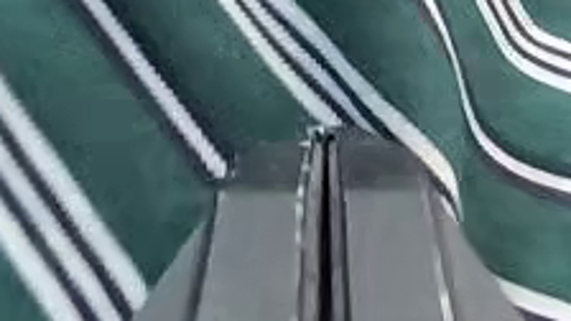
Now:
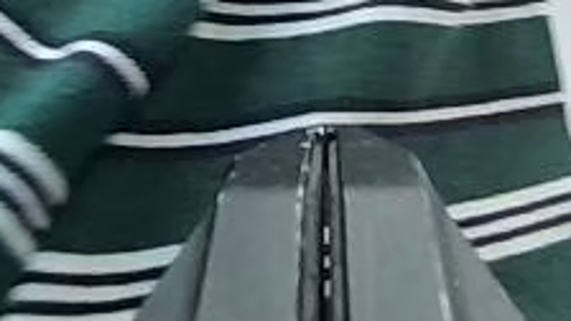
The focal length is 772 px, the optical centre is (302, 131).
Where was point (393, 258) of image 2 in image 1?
on the gripper
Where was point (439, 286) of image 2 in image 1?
on the gripper
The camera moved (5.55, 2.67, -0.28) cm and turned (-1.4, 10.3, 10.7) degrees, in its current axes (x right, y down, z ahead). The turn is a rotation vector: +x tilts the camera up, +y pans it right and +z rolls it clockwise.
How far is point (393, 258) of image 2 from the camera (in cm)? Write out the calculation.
In image 1: it moves with the camera, so can't triangulate
Estimated depth ≈ 6.5 cm
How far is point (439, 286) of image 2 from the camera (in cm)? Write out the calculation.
In image 1: it moves with the camera, so can't triangulate
Estimated depth ≈ 6.3 cm
